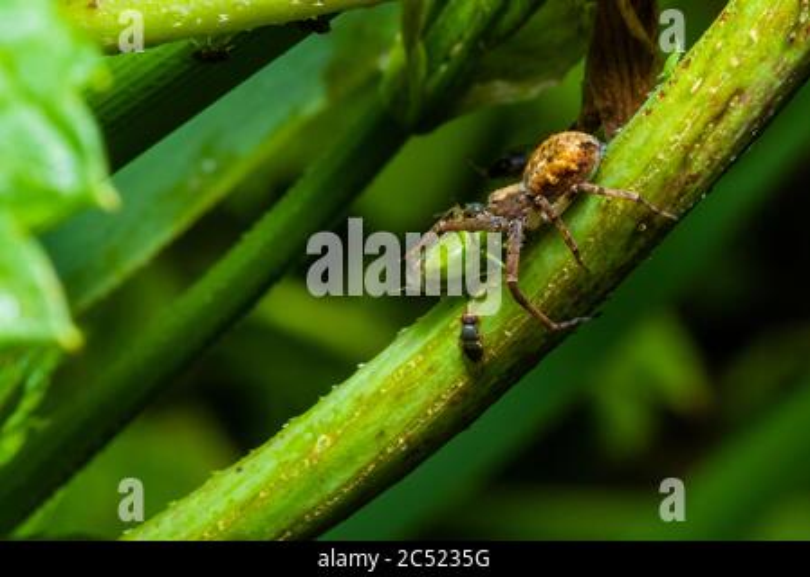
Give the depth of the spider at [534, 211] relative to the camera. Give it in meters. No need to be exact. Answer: About 0.10 m from the camera.
